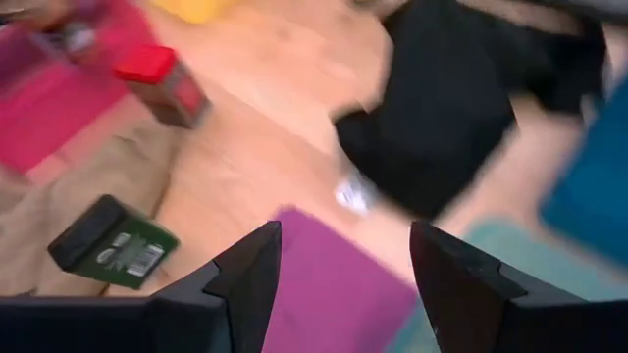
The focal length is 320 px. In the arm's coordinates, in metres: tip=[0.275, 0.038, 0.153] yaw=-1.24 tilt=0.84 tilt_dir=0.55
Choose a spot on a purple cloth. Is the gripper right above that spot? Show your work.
Purple cloth: pixel (345, 304)
Going straight down, the gripper lands at: (376, 287)
Gap right in the image ~ -0.021 m
Gap up in the image ~ -0.013 m
Image right, in the arm's axes = (cos(yaw), sin(yaw)) = (cos(-1.24), sin(-1.24)) = (0.325, -0.946)
Image up, in the arm's axes = (-sin(yaw), cos(yaw)) = (0.946, 0.325)
Move = gap right * image right + gap up * image up = -0.021 * (0.325, -0.946) + (-0.013) * (0.946, 0.325) = (-0.019, 0.016) m
New position = tip + move = (0.275, 0.038) + (-0.019, 0.016) = (0.256, 0.054) m
Length of the move = sqrt((-0.019)**2 + 0.016**2) = 0.025 m
Lined up (within 0.02 m)? 0.025 >= 0.02, so no
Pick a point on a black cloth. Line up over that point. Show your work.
Black cloth: pixel (469, 58)
Going straight down, the gripper lands at: (376, 287)
Gap right in the image ~ 0.108 m
Gap up in the image ~ 0.217 m
Image right, in the arm's axes = (cos(yaw), sin(yaw)) = (cos(-1.24), sin(-1.24)) = (0.325, -0.946)
Image up, in the arm's axes = (-sin(yaw), cos(yaw)) = (0.946, 0.325)
Move = gap right * image right + gap up * image up = 0.108 * (0.325, -0.946) + 0.217 * (0.946, 0.325) = (0.240, -0.032) m
New position = tip + move = (0.275, 0.038) + (0.240, -0.032) = (0.515, 0.006) m
Length of the move = sqrt(0.240**2 + (-0.032)**2) = 0.242 m
Already lined up (within 0.02 m)? 0.242 >= 0.02, so no
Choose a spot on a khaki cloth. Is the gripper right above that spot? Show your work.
Khaki cloth: pixel (125, 172)
Going straight down, the gripper lands at: (376, 287)
Gap right in the image ~ -0.240 m
Gap up in the image ~ 0.113 m
Image right, in the arm's axes = (cos(yaw), sin(yaw)) = (cos(-1.24), sin(-1.24)) = (0.325, -0.946)
Image up, in the arm's axes = (-sin(yaw), cos(yaw)) = (0.946, 0.325)
Move = gap right * image right + gap up * image up = -0.240 * (0.325, -0.946) + 0.113 * (0.946, 0.325) = (0.029, 0.264) m
New position = tip + move = (0.275, 0.038) + (0.029, 0.264) = (0.304, 0.302) m
Length of the move = sqrt(0.029**2 + 0.264**2) = 0.266 m
Lined up (within 0.02 m)? 0.266 >= 0.02, so no
